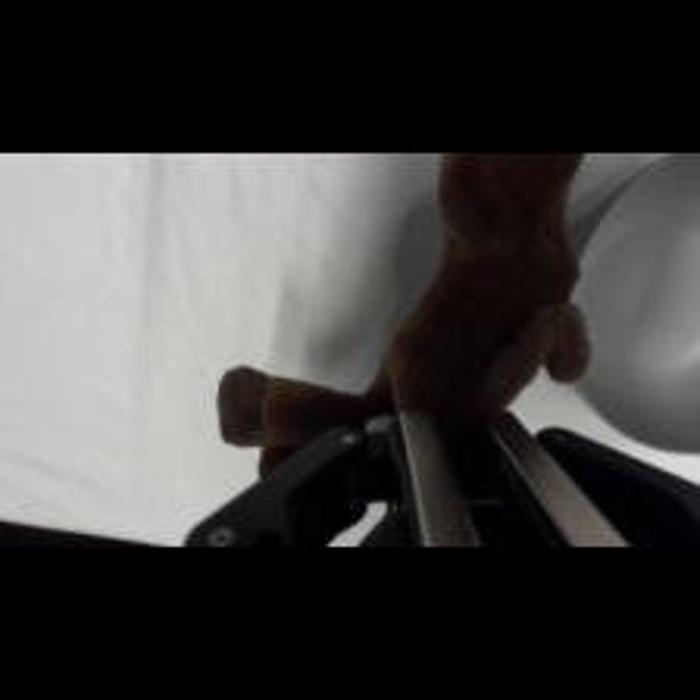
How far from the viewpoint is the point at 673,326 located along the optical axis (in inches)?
10.08

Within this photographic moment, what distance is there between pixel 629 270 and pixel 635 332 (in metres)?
0.043

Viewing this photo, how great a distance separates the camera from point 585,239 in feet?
0.807

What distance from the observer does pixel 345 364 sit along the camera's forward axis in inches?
11.00

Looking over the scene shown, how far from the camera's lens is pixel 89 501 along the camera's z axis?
315 millimetres

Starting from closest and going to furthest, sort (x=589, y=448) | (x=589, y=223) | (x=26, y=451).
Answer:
(x=589, y=448), (x=589, y=223), (x=26, y=451)

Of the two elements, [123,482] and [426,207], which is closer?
[426,207]

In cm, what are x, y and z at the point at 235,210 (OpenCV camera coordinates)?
(-7.7, -9.6, 25.2)

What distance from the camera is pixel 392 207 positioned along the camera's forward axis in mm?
249

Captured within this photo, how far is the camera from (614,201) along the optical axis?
0.241 meters

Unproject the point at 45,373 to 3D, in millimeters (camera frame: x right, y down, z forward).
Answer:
(-232, 14, 286)

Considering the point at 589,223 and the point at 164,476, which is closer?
the point at 589,223

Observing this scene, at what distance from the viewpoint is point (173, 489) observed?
1.020 ft

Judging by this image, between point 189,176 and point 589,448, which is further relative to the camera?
point 189,176

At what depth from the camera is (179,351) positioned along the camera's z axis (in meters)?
0.280

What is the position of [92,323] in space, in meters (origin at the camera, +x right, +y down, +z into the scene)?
(-0.188, -0.023, 0.275)

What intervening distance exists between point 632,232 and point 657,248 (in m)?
0.020

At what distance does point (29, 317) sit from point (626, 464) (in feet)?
1.170

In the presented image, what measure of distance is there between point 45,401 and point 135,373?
0.254 feet

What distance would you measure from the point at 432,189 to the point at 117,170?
206 mm

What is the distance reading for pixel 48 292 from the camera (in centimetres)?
26.9

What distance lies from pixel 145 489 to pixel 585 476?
323 millimetres

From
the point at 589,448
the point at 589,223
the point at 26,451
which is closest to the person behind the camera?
the point at 589,448
